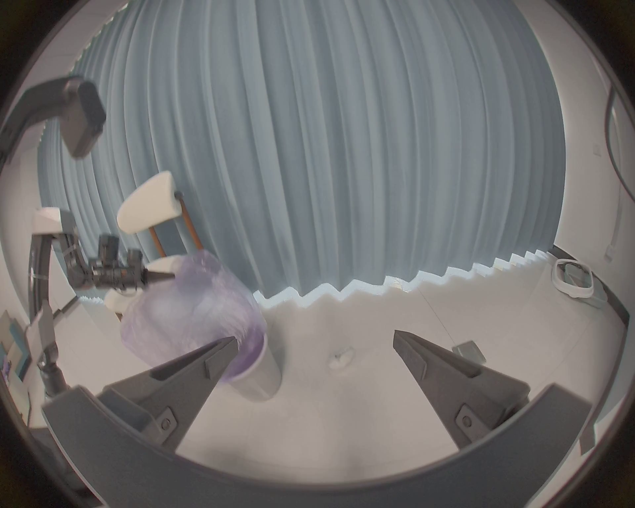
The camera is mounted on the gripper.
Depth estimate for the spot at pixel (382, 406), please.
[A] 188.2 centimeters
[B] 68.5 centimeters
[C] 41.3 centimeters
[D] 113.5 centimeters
[C] 41.3 centimeters

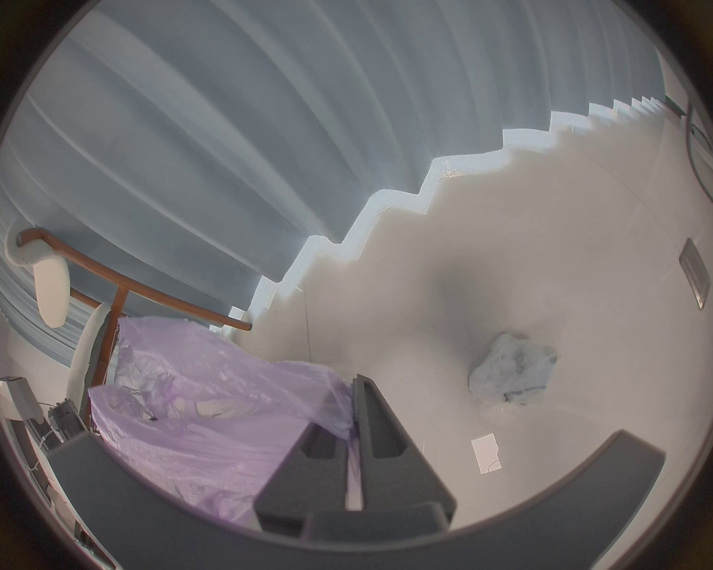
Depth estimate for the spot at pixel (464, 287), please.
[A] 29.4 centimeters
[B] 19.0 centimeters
[A] 29.4 centimeters

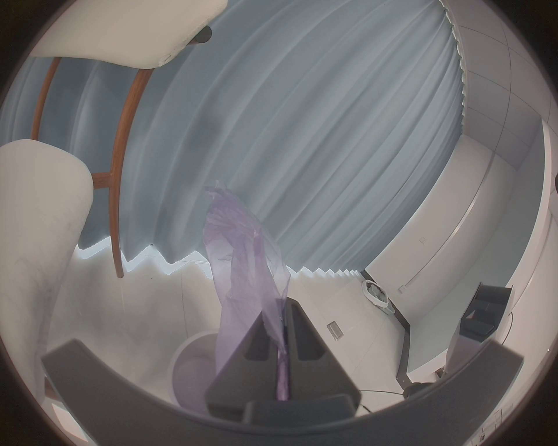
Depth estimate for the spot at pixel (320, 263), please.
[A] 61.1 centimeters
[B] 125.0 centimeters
[B] 125.0 centimeters

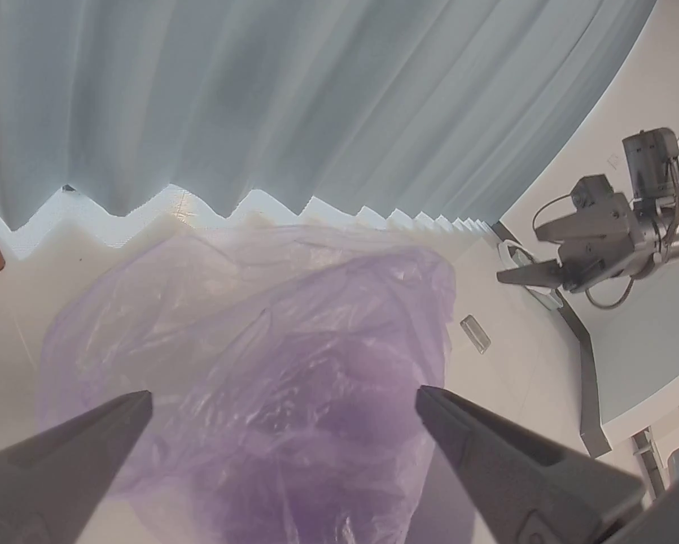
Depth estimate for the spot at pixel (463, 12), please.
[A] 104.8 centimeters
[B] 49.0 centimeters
[B] 49.0 centimeters

